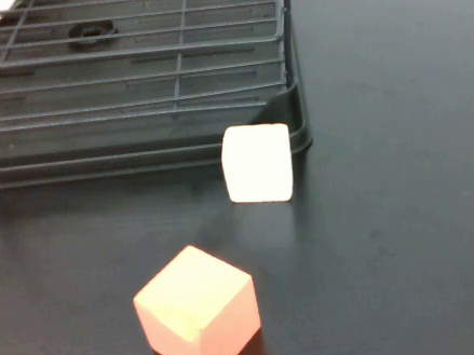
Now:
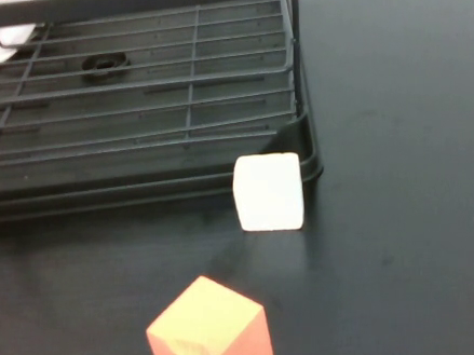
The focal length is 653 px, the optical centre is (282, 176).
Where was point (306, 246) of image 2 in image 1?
[294, 218]
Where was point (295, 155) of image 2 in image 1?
[284, 127]
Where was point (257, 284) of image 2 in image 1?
[245, 254]
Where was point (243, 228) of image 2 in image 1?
[231, 199]
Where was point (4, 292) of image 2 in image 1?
out of view
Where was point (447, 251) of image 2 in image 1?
[436, 223]
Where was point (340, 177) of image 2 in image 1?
[330, 149]
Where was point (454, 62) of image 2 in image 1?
[446, 34]
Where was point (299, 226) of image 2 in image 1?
[288, 197]
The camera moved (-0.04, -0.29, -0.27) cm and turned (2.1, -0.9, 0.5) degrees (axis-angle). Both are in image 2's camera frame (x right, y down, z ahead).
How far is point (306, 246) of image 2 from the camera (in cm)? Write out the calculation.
In image 1: (294, 218)
Lens distortion: small
Corrected for the turn = (294, 218) rotated by (-2.1, 0.9, -0.5) degrees = (305, 242)
Disparity in y = 242 - 246 = -4 px, too small to triangulate
Estimated depth: about 35.9 cm
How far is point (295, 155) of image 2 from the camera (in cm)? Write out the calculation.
In image 1: (284, 127)
Lens distortion: small
Corrected for the turn = (284, 127) rotated by (-2.1, 0.9, -0.5) degrees = (294, 151)
Disparity in y = 151 - 155 = -4 px, too small to triangulate
Estimated depth: about 36.5 cm
